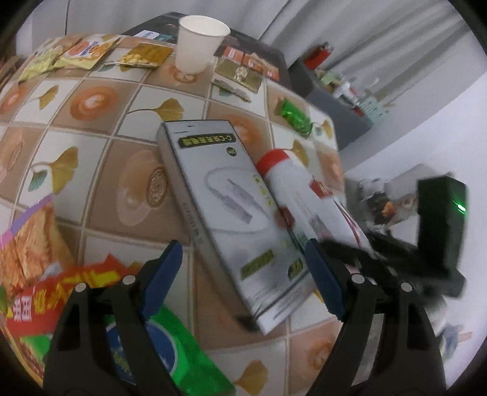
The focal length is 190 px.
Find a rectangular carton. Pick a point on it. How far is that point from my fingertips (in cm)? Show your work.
Where the fingertips would meet: pixel (244, 243), depth ≈ 13.1 cm
Rectangular carton: pixel (256, 266), depth ≈ 13.9 cm
Ahead = object depth - fingertip depth = 13.9 - 13.1 = 0.8 cm
Right of the fingertips ≈ 0.9 cm
Down from the fingertips ≈ 2.1 cm
Straight-line distance = √(ahead² + right² + down²) = √(0.8² + 0.9² + 2.1²) = 2.4 cm
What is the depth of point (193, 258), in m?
0.149
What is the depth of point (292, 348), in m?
0.149
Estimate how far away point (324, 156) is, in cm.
31.4
